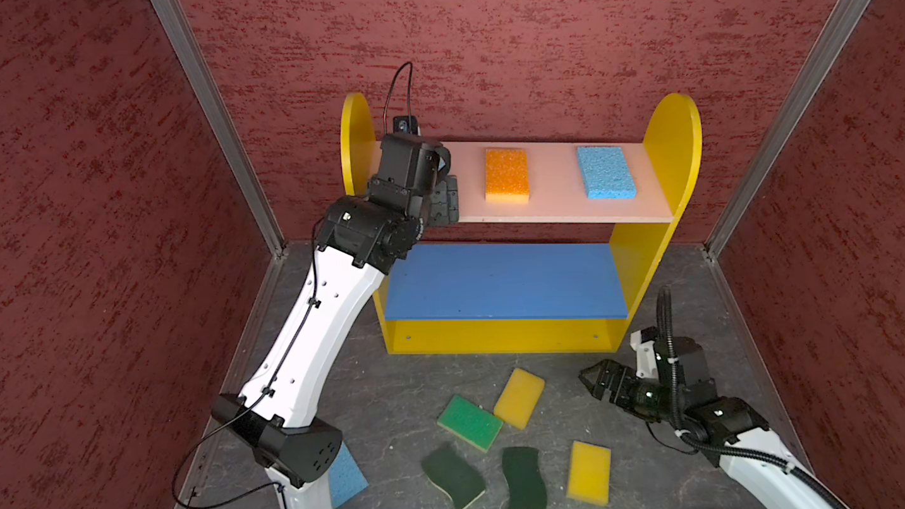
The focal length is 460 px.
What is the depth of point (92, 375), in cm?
67.3
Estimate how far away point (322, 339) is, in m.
0.46
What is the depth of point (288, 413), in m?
0.44
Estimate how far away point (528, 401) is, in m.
0.94
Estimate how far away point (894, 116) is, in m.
0.74
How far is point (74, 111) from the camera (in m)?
0.64
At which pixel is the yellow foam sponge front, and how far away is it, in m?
(588, 480), 0.839 m
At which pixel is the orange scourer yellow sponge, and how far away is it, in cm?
(506, 171), 74.9 cm
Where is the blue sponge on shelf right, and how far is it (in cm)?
(607, 175), 75.2 cm
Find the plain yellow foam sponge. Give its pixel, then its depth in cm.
(517, 403), 94.2 cm
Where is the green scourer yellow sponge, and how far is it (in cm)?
(474, 425), 90.3 cm
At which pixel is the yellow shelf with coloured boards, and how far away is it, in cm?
(557, 243), 125.2 cm
